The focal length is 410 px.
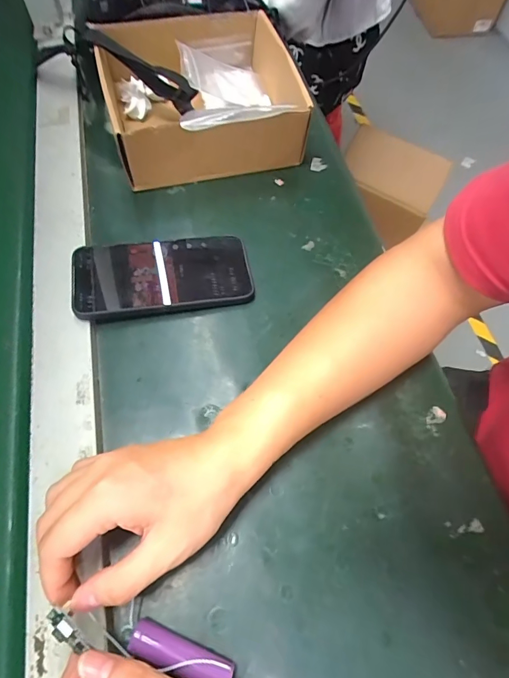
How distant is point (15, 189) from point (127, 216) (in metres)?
0.121

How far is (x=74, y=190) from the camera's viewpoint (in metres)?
0.423

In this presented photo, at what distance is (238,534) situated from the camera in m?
0.295

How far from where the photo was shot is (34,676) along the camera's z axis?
0.250m

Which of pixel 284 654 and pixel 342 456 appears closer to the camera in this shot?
pixel 284 654

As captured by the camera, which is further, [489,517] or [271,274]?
[271,274]

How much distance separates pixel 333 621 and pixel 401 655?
4.7 centimetres

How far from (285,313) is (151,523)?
0.714 feet

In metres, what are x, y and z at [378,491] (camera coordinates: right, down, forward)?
(0.096, 0.118, 0.316)

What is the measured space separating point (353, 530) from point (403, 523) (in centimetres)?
3.9

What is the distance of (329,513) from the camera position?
0.305m

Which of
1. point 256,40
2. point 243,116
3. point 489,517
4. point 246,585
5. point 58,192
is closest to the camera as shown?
point 246,585

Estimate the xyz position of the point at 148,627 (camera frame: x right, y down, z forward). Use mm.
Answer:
(-67, 183, 257)

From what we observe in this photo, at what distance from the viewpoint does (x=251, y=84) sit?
505 mm

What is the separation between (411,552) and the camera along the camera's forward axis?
299 mm

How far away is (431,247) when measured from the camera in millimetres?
332

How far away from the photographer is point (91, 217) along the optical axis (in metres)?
0.418

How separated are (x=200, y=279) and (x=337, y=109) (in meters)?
0.795

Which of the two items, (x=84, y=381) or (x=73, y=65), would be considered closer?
(x=84, y=381)

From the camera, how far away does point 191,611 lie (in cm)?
27.2

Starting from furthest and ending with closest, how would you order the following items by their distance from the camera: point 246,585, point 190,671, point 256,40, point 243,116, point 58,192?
point 256,40 > point 58,192 > point 243,116 > point 246,585 > point 190,671

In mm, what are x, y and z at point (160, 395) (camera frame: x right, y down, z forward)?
(-81, 48, 345)

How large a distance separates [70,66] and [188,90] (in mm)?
178
